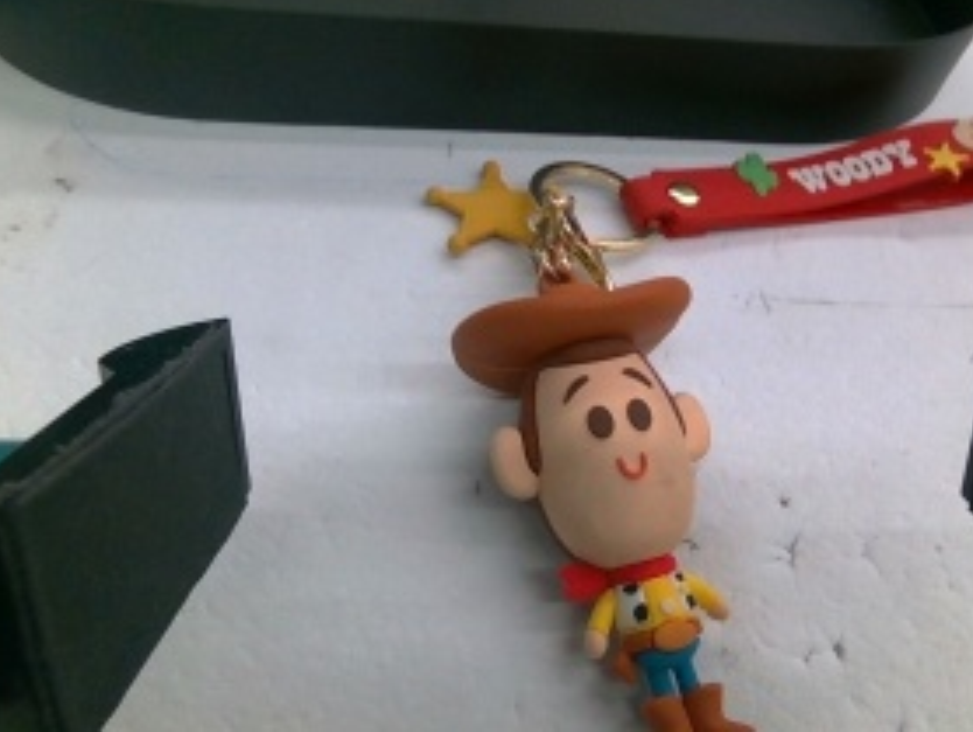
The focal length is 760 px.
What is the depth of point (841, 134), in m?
0.20
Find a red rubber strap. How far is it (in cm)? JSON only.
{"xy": [932, 162], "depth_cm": 18.3}
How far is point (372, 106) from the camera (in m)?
0.18
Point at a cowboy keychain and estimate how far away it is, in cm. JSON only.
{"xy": [603, 446], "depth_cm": 11.2}
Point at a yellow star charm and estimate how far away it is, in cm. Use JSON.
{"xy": [495, 208], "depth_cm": 16.9}
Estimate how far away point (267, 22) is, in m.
0.16
